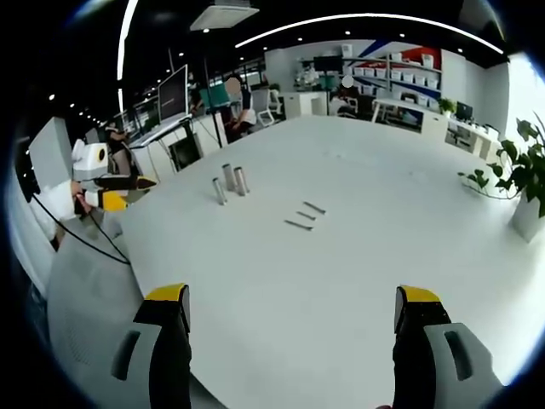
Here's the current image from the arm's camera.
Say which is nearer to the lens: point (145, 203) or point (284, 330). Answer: point (284, 330)
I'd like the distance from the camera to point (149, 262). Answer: around 10.7 inches
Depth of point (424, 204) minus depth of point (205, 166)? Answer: around -10.8 inches
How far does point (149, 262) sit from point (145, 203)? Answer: around 11.0 inches
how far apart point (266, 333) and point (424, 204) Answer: around 15.2 inches
